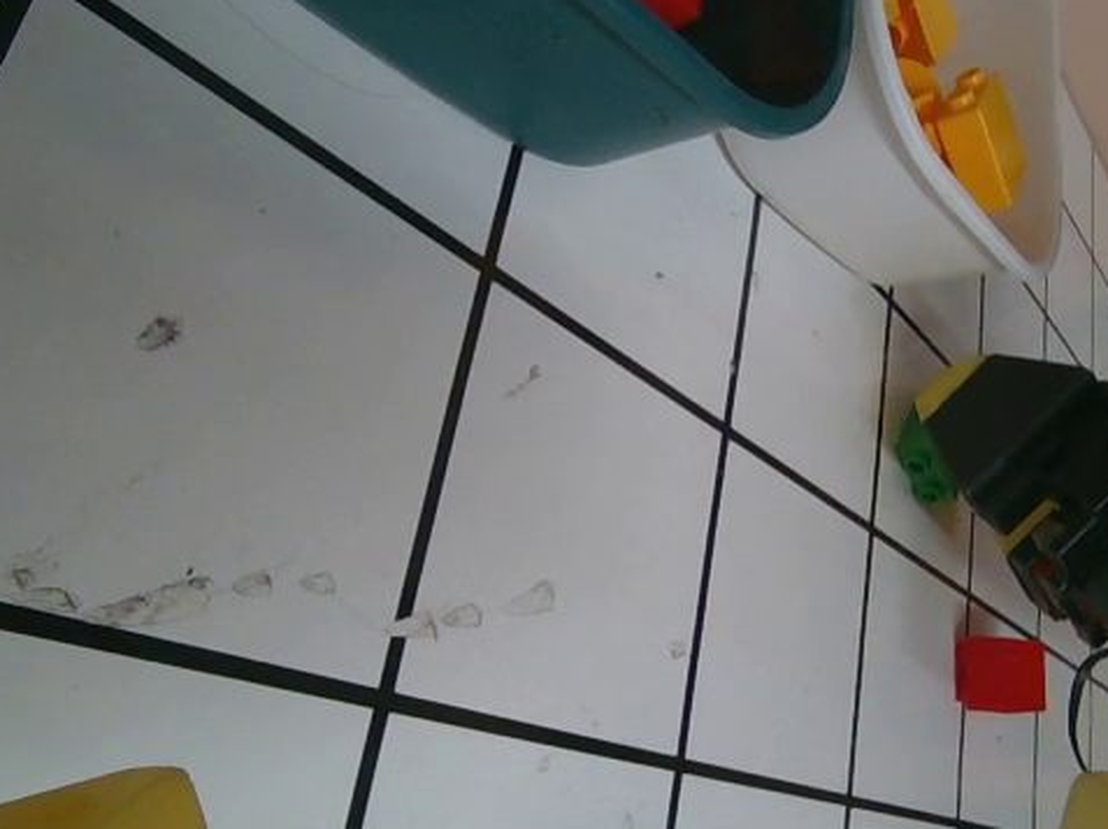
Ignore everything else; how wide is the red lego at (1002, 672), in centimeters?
4.0
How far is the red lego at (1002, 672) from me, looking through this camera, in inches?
15.4
